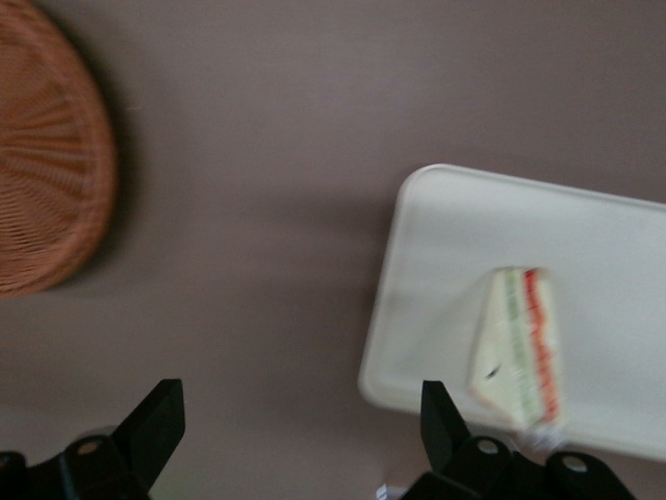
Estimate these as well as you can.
> How distant is the surface at (535, 302) from the surface at (18, 234) in millimetres? Answer in JSON.
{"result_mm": 532}
> Next, the distance between the surface at (420, 388) and the surface at (468, 333). Give it in millimetres. Answer in JSON.
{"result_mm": 82}
> From this vantage point, how far off is the surface at (18, 234) in millimetres? Answer in JSON.
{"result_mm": 416}
> Nearer to camera: the surface at (263, 445), or the surface at (535, 302)? Answer in JSON.
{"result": "surface at (535, 302)"}
> What's the depth of the surface at (150, 204) in this frame in millimetres? Answer in JSON.
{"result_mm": 410}
> I want to know how far the surface at (468, 333) is from the camera. Give it in millimetres. Answer in JSON.
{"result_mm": 420}
